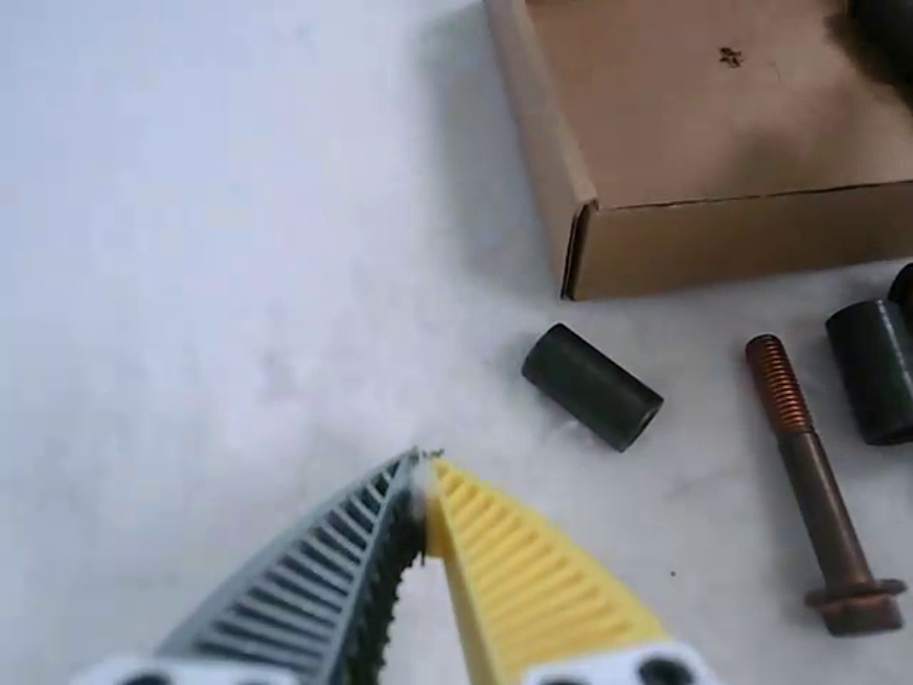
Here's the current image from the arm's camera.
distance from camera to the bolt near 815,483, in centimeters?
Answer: 16.1 centimeters
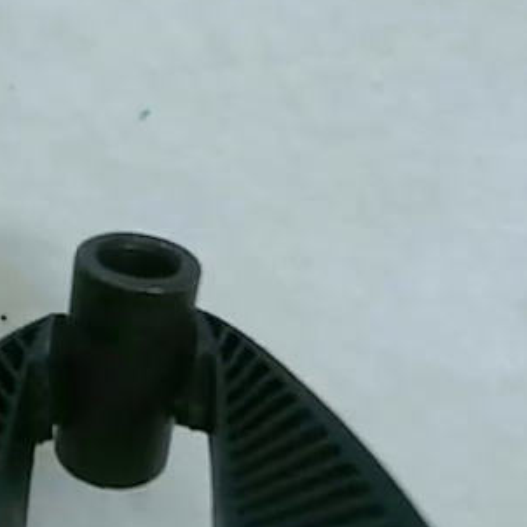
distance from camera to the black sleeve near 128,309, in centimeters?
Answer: 11.2 centimeters
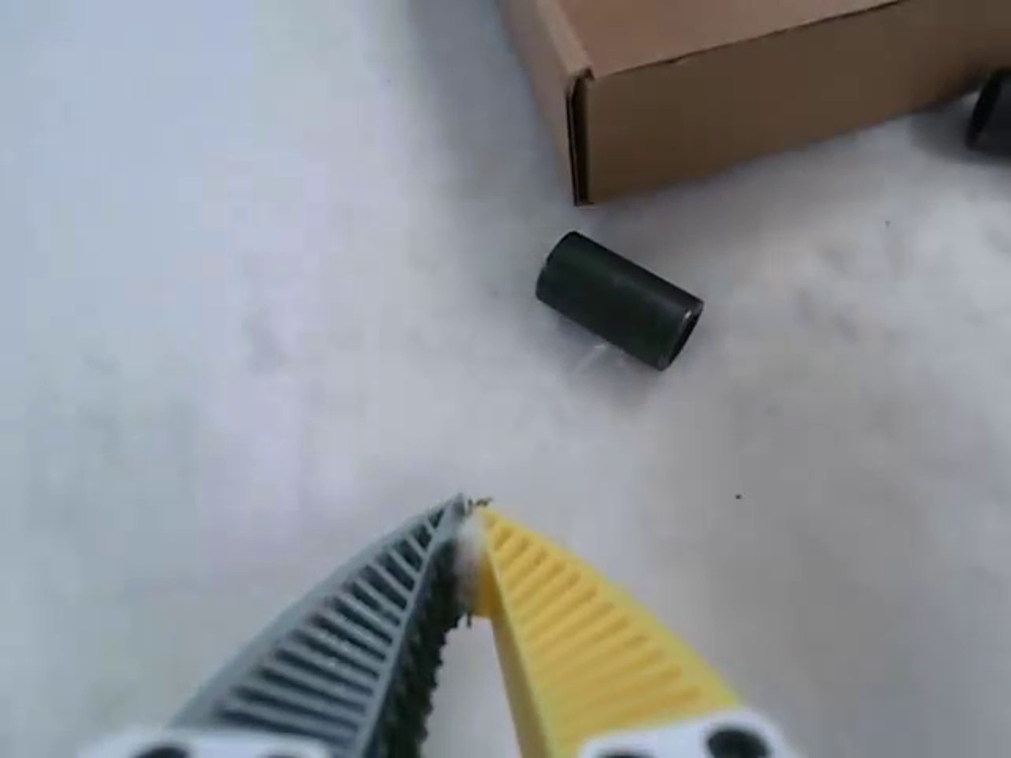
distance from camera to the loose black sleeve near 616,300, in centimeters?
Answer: 16.4 centimeters
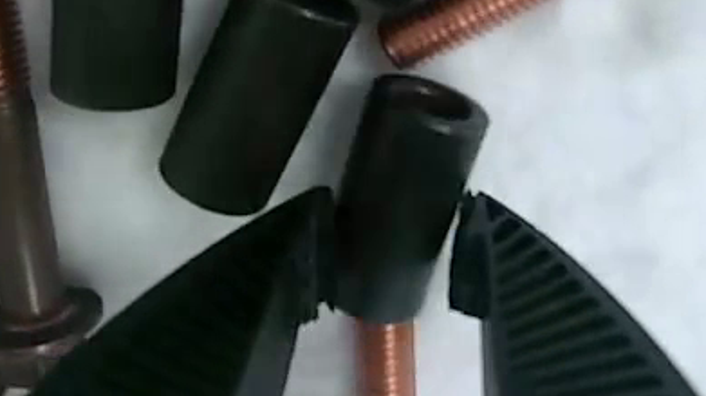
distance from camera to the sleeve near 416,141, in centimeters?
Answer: 11.2 centimeters
